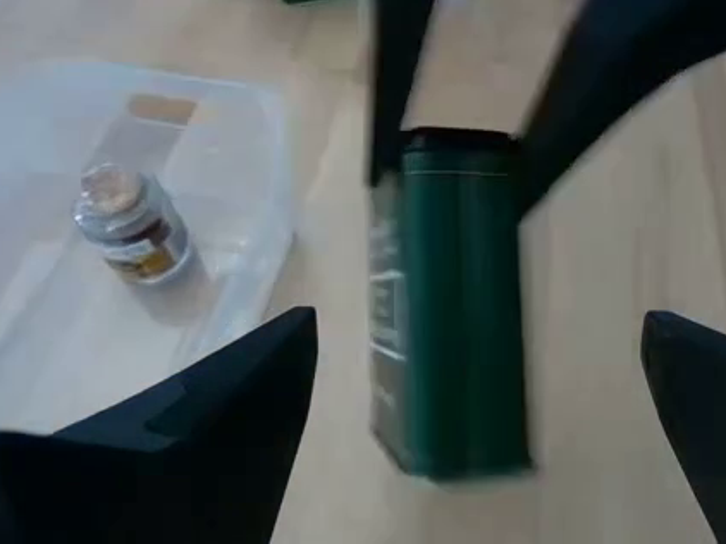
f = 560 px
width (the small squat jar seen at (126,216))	1.5 inches
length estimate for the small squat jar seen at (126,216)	2.5 inches
